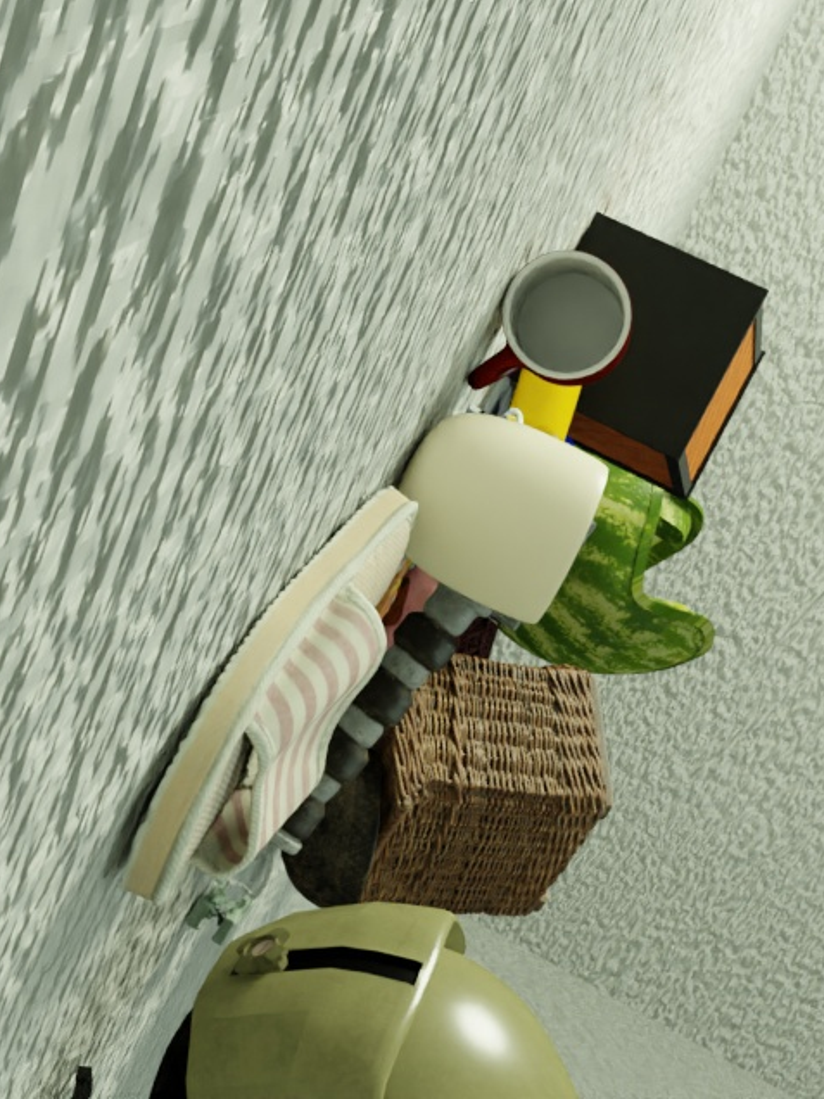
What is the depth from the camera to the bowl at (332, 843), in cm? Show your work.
Opposite edges: (384, 769), (290, 883)
True size across the view ≈ 10.8 cm
Size in the image = √((384 - 290)² + (883 - 769)²) = 148 px
Focal length ≈ 1590 px
Distance from the camera = focal length · true size / size in the image = 1590 · 10.8 / 148 = 116.0 cm
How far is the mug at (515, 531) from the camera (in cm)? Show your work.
Opposite edges: (406, 465), (578, 551)
True size across the view ≈ 10.6 cm
Size in the image = √((578 - 406)² + (551 - 465)²) = 192 px
Distance from the camera = focal length · true size / size in the image = 1590 · 10.6 / 192 = 87.8 cm
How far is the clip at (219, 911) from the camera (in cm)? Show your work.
Opposite edges: (247, 884), (211, 940)
True size across the view ≈ 4.2 cm
Size in the image = √((247 - 211)² + (940 - 884)²) = 67 px
Distance from the camera = focal length · true size / size in the image = 1590 · 4.2 / 67 = 99.7 cm
